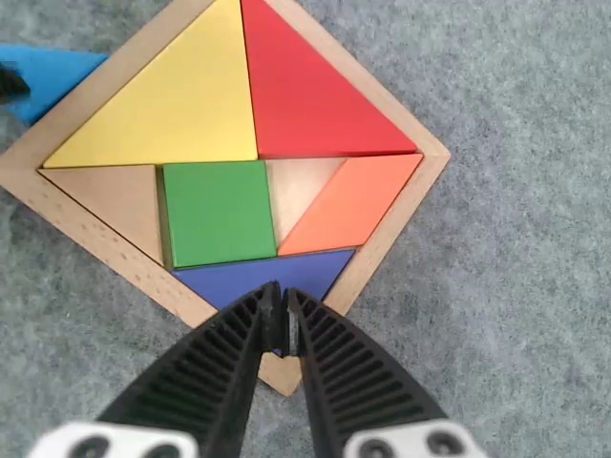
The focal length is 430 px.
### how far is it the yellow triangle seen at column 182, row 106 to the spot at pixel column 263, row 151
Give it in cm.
3.2 centimeters

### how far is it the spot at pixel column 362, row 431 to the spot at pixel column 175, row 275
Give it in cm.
8.9 centimeters

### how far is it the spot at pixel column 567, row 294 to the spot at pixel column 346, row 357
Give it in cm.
16.0 centimeters

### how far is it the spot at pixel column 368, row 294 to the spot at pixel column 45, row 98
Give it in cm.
13.3 centimeters

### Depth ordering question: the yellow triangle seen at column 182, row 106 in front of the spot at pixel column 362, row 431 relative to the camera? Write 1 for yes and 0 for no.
0

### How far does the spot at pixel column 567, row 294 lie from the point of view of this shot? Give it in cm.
21.0 centimeters

